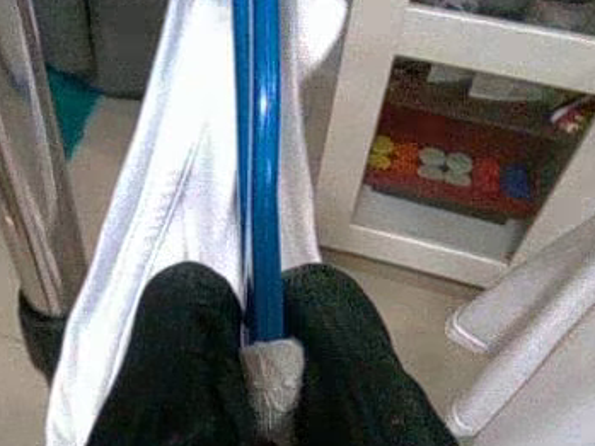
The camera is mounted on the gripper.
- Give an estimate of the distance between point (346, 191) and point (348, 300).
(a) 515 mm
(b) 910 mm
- b
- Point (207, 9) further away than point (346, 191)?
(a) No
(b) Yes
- a
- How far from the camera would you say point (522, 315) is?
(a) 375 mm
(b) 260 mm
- a
